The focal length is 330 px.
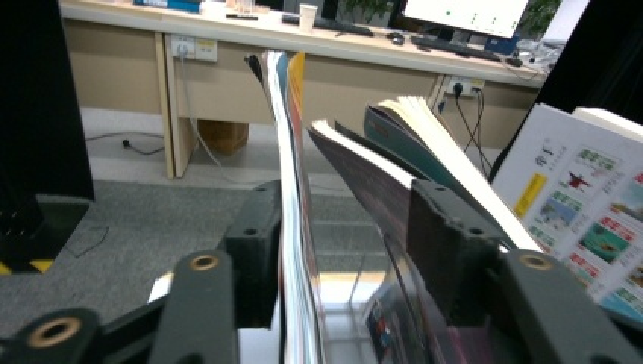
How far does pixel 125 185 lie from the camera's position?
1.505 m

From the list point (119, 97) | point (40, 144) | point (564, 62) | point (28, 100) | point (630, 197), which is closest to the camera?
point (630, 197)

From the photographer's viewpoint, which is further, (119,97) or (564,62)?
(119,97)

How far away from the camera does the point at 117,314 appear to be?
99.8 centimetres

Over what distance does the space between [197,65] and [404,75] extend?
88.8 centimetres

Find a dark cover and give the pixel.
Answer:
(364, 182)

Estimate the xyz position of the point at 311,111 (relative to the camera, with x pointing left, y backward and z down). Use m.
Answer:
(0.042, -1.525, -0.329)

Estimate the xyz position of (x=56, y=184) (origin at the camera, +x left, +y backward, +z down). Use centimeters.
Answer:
(91.8, -113.4, 0.6)

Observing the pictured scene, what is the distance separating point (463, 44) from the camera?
1.730 meters

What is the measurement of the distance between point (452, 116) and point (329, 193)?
0.725 meters

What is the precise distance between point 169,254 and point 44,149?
0.523 meters

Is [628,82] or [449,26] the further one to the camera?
[449,26]

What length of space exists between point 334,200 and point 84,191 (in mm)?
1061

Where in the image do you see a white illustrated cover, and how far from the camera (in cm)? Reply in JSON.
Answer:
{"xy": [583, 197], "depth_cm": 23.5}

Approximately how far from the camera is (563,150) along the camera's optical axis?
9.32 inches

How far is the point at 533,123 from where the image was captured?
0.246 metres

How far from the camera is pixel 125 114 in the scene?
81.33 inches

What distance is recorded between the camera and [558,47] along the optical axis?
1.737 m

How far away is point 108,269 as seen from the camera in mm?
1125
